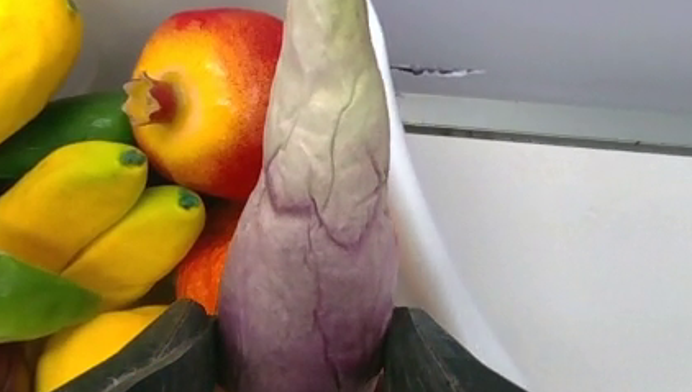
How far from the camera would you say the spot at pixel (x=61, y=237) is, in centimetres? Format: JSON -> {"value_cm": 27.2}
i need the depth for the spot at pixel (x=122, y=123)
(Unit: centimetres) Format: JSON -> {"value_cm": 27.5}
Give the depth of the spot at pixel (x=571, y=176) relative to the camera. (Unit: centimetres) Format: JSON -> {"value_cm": 37.6}
